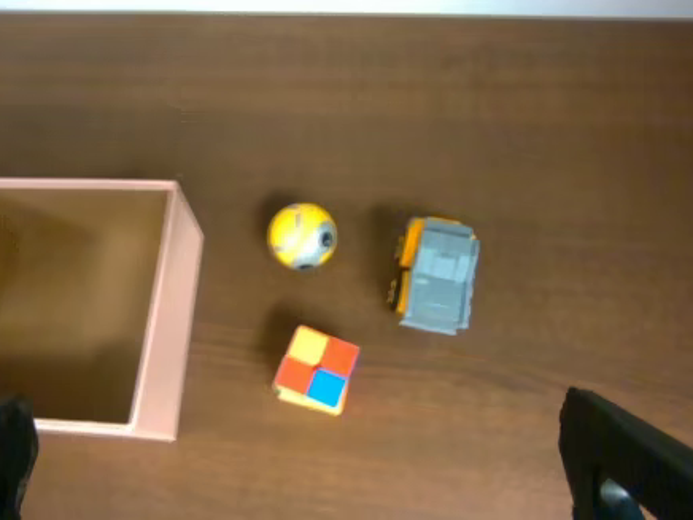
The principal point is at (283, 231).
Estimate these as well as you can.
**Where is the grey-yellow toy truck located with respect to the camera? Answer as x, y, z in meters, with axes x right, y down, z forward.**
(0.119, 0.013, 0.396)

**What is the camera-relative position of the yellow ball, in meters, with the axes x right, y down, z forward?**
(0.018, 0.000, 0.431)

